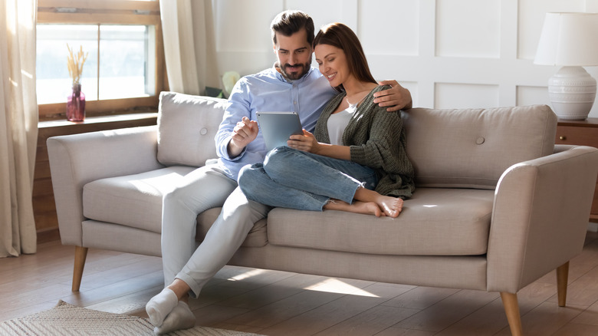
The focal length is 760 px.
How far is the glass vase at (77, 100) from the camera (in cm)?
404.7
